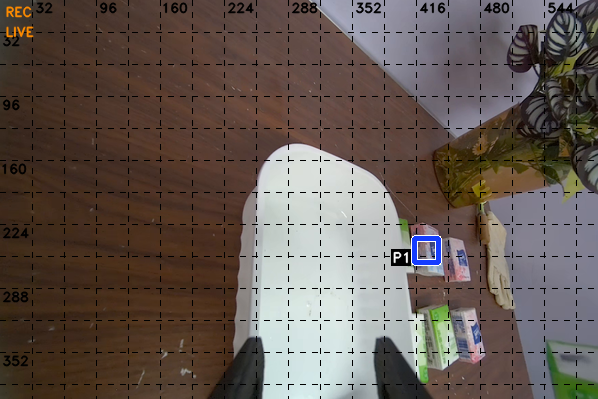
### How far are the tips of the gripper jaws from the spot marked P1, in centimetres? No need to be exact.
29

